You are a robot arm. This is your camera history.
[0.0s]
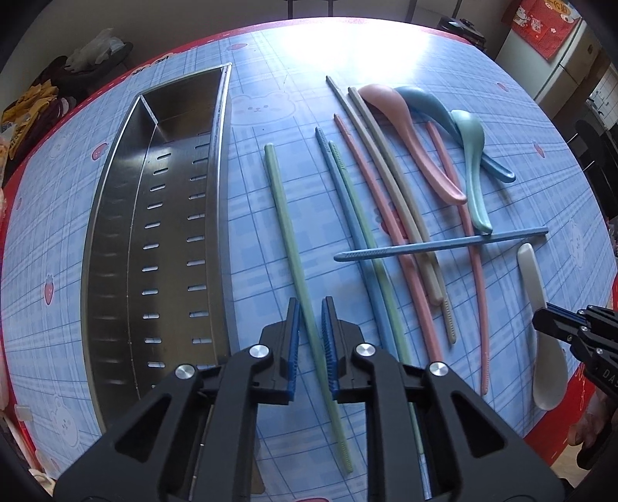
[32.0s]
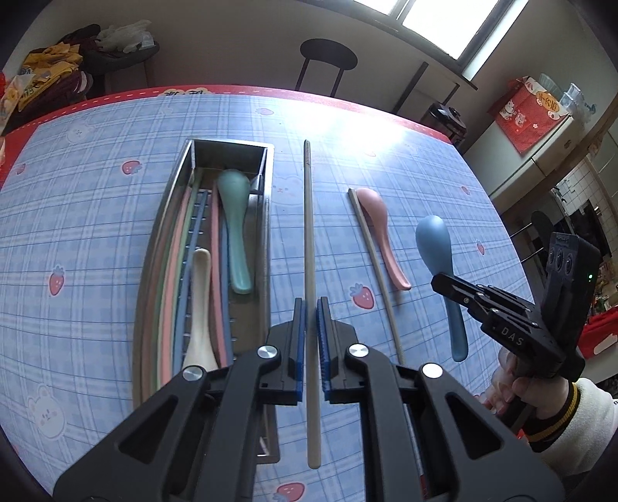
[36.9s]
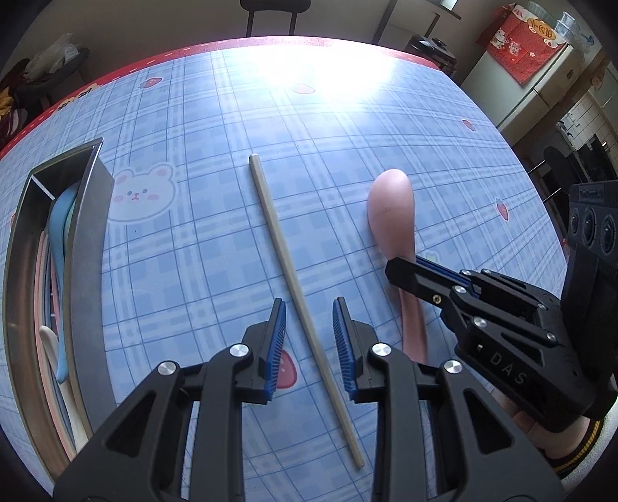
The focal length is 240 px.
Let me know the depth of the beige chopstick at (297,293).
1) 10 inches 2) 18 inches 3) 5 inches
3)

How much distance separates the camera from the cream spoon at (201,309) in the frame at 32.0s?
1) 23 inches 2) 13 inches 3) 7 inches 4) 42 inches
3)

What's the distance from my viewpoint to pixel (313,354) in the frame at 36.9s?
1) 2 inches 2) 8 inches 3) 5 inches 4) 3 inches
3)

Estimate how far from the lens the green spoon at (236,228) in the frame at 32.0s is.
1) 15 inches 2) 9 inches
2)

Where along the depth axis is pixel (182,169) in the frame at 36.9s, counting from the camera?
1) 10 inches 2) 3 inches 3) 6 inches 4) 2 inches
3)

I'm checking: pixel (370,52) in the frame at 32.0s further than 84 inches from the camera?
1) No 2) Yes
1)

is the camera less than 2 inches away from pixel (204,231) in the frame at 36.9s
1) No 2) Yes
1)

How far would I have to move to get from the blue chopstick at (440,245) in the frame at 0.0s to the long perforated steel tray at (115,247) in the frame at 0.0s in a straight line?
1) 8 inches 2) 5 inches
1)

